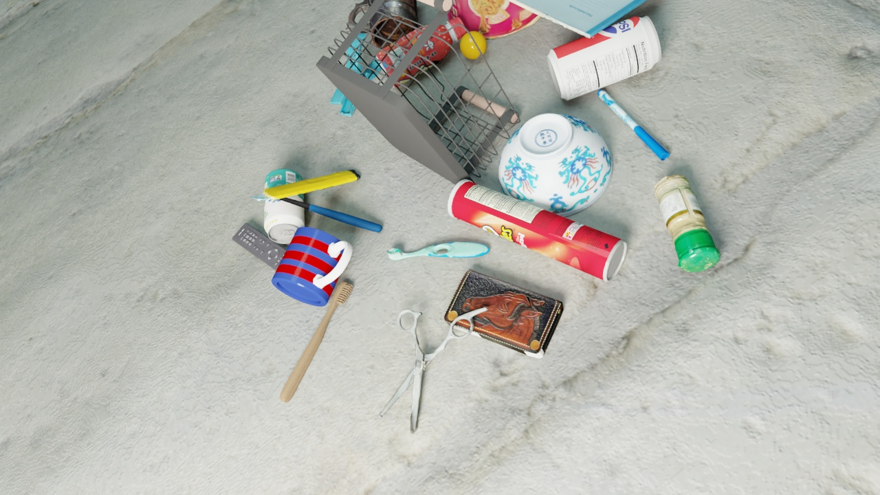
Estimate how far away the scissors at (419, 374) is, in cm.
71.0
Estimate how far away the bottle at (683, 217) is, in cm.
69.1
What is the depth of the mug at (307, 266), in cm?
79.1
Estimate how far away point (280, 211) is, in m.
0.86
